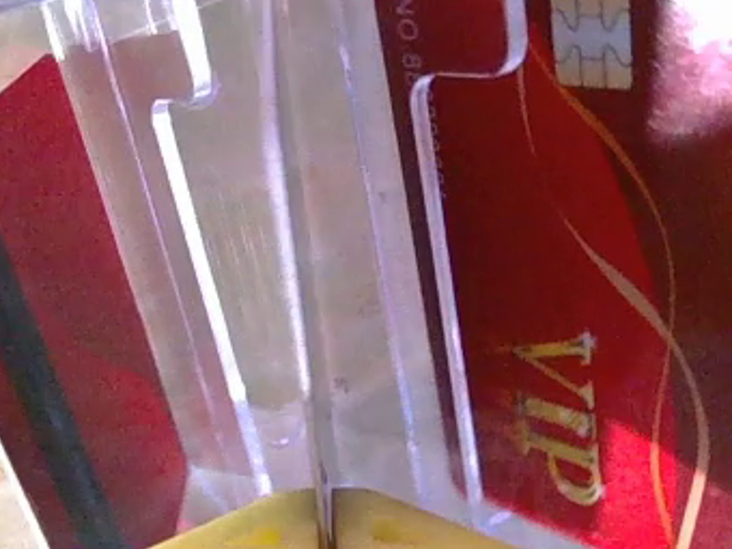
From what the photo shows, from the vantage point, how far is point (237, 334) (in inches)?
6.32

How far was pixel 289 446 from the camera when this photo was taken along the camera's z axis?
0.175m

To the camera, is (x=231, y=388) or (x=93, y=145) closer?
(x=93, y=145)

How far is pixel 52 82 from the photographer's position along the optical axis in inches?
5.07

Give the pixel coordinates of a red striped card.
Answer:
(37, 330)

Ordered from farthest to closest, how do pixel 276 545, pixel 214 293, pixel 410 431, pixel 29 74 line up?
pixel 410 431 > pixel 214 293 > pixel 29 74 > pixel 276 545

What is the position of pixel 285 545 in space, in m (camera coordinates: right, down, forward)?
(-0.007, 0.025, 0.078)

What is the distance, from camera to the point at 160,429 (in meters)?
0.159

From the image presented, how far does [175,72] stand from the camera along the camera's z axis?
137mm

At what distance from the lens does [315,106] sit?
0.487 ft

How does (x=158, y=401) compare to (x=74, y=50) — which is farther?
(x=158, y=401)

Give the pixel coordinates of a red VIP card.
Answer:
(694, 287)

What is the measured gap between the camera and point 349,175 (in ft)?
0.512

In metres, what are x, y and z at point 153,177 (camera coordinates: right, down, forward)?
(-0.037, -0.017, 0.142)

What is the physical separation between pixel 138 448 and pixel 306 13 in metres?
0.086

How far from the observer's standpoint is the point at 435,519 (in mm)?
84

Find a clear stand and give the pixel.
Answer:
[242, 158]

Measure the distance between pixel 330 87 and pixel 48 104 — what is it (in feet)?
0.159

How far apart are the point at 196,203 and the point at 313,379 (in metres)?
0.046
